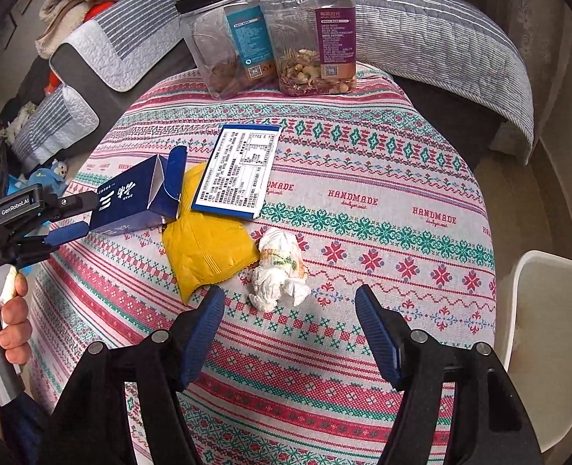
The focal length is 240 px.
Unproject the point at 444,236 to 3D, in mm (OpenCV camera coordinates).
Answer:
(125, 4, 158)

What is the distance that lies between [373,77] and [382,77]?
0.012 metres

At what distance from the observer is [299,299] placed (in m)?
0.142

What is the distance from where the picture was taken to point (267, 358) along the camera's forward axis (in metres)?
0.149

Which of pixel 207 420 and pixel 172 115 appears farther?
pixel 172 115

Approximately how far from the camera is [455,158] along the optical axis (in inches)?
7.18

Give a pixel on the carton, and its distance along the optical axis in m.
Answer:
(133,199), 0.171 m

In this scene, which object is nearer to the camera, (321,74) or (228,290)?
(228,290)

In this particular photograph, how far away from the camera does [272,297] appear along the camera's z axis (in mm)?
148

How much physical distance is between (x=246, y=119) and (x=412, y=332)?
0.819 feet

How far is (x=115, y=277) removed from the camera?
0.199 m

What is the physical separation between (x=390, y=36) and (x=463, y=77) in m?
0.114

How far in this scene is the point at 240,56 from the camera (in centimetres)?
22.1

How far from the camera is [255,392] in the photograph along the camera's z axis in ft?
0.460

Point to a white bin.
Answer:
(546,325)

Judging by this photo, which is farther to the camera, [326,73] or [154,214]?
[326,73]

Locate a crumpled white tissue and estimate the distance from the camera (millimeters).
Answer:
(277, 273), 147 millimeters

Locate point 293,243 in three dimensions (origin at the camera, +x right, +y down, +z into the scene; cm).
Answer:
(0.5, 0.7, 15.8)

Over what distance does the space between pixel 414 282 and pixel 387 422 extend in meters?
0.105

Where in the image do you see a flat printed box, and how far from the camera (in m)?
[238, 170], 0.190 m

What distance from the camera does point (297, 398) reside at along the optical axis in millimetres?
134

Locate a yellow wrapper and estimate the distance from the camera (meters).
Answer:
[204, 243], 0.181 meters
